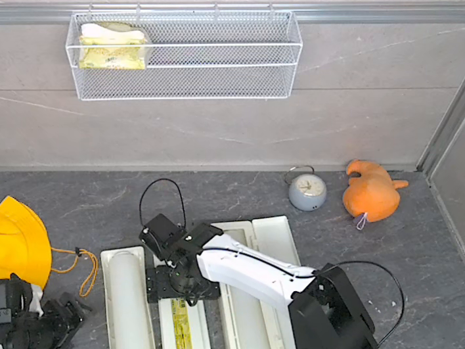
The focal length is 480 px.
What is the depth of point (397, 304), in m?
0.988
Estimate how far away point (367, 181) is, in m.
1.094
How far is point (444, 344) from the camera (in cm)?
93.6
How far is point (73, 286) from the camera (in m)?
1.018
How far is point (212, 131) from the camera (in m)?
1.184
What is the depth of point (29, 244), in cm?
106.6
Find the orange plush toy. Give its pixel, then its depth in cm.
(373, 194), 107.7 cm
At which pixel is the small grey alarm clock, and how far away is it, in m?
(307, 190), 1.132 m
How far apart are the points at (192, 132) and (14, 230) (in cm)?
48.3
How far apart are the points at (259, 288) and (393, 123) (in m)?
0.728
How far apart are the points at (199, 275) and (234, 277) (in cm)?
7.2
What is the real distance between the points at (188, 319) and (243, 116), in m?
0.513
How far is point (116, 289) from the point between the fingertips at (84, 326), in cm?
10.4
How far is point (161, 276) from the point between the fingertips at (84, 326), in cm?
16.9
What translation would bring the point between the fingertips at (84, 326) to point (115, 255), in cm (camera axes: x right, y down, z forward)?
4.3, -12.0, 12.1
